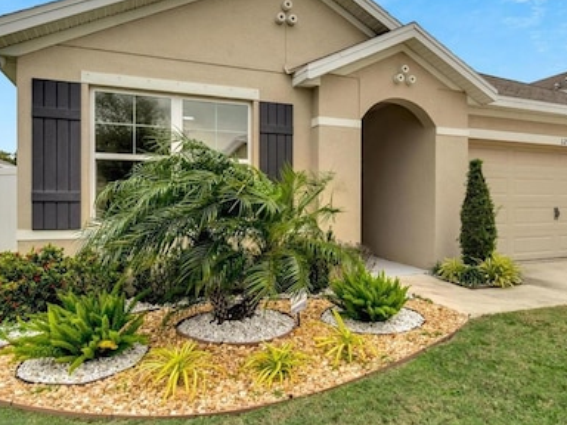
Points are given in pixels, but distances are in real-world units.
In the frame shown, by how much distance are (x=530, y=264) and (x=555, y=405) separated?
6434 mm

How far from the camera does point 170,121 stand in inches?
265

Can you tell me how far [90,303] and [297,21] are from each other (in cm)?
557

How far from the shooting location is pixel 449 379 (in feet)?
12.1

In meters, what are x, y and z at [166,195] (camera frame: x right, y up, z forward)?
(-1.18, 0.18, 4.52)

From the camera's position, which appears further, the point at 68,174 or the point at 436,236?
the point at 436,236

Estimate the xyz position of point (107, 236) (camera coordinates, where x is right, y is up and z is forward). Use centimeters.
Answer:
(-176, -23, 453)

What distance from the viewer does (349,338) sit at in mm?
4279

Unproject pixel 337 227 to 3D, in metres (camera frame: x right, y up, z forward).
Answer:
(0.92, -0.25, 7.28)

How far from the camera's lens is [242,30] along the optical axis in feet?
23.1

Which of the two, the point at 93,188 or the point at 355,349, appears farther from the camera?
the point at 93,188

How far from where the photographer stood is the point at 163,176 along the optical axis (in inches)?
189

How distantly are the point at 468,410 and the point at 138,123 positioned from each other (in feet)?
18.6

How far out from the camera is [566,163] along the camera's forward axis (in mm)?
9559

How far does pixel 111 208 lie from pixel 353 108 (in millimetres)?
4236

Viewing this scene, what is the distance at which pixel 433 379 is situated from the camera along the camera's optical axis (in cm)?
371

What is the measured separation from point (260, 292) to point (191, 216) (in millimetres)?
1033

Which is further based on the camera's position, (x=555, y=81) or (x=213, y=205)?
(x=555, y=81)

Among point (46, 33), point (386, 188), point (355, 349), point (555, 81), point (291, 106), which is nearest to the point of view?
point (355, 349)

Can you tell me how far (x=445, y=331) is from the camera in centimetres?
474

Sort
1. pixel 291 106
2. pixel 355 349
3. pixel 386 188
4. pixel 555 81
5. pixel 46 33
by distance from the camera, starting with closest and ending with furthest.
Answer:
pixel 355 349 < pixel 46 33 < pixel 291 106 < pixel 386 188 < pixel 555 81

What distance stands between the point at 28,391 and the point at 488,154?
28.0ft

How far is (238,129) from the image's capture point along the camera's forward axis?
713cm
